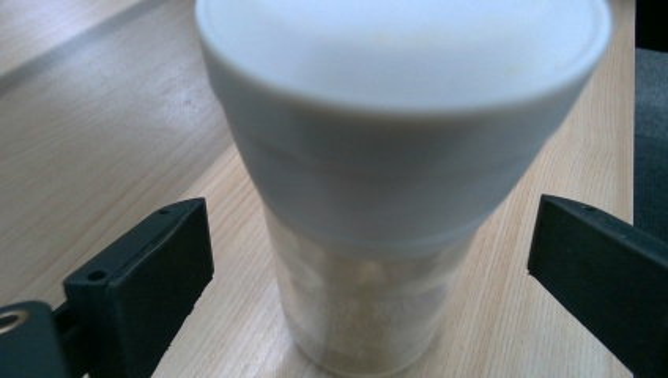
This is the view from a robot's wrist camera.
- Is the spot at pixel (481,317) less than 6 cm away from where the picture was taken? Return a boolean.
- False
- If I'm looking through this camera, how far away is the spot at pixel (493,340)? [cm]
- 11.7 cm.
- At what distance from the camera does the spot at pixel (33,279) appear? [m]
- 0.134 m.
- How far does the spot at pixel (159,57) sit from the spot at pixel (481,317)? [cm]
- 24.5 cm.
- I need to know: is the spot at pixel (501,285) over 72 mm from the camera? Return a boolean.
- True
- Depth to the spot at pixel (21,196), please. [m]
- 0.159 m.
